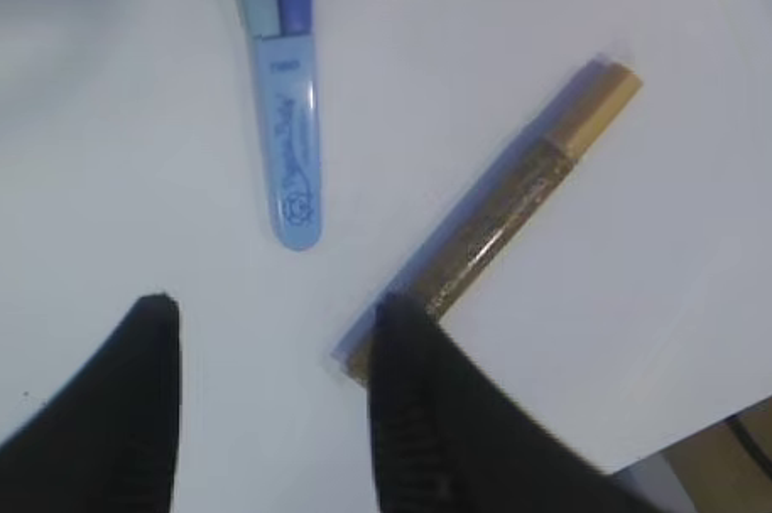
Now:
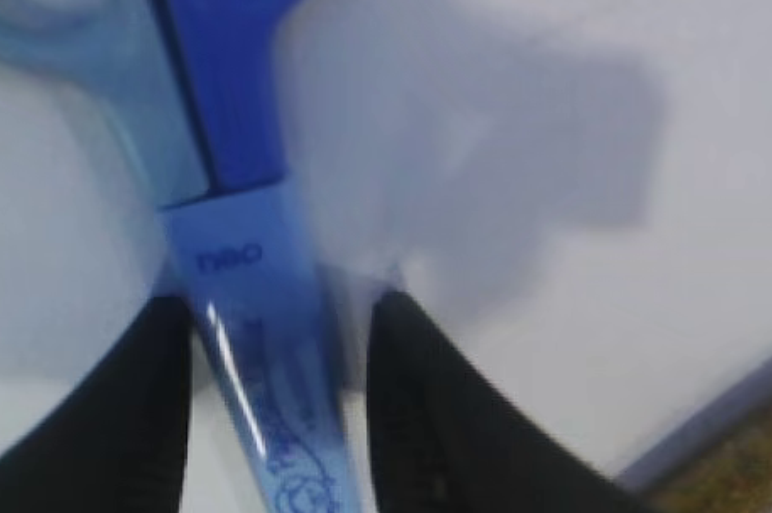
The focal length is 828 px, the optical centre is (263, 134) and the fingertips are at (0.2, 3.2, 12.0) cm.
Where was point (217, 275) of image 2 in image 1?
[277, 74]
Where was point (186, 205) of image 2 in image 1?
[269, 38]
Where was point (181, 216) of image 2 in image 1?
[266, 44]
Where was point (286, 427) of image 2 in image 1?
[295, 161]
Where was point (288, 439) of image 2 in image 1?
[294, 168]
